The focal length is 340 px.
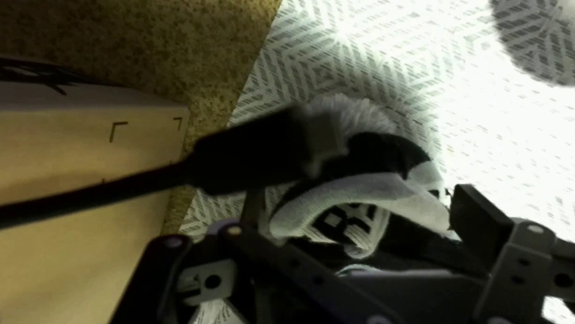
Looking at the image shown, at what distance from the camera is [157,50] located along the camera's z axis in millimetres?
303

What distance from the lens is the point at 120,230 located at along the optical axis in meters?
0.27

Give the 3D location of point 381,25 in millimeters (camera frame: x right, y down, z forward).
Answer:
(70, -102, 255)

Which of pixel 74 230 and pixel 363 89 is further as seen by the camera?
pixel 363 89

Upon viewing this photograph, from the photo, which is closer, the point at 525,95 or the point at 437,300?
the point at 437,300

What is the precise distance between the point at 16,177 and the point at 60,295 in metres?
0.10

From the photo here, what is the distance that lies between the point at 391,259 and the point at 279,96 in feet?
0.50

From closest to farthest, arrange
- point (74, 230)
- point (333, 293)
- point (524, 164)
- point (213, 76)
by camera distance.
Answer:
point (333, 293) < point (74, 230) < point (524, 164) < point (213, 76)

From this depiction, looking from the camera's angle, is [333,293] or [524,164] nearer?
[333,293]

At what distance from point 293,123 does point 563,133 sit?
0.714ft

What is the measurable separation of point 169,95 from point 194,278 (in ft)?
0.76

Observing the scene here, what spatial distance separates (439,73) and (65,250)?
11.01 inches

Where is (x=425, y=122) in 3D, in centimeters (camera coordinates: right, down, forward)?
(10.5, -3.0, 25.8)

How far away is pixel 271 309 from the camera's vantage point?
3.94 inches

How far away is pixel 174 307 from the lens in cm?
8.8

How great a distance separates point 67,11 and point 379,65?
283 mm

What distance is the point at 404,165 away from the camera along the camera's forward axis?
0.20 metres

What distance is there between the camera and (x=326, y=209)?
0.20 m

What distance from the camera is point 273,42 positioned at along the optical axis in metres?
0.28

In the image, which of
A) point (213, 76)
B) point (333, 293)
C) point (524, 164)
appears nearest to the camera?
point (333, 293)

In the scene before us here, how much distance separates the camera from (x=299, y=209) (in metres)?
0.20

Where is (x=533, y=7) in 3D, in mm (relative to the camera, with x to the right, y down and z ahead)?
(167, -105, 230)

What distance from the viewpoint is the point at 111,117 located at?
0.697 feet
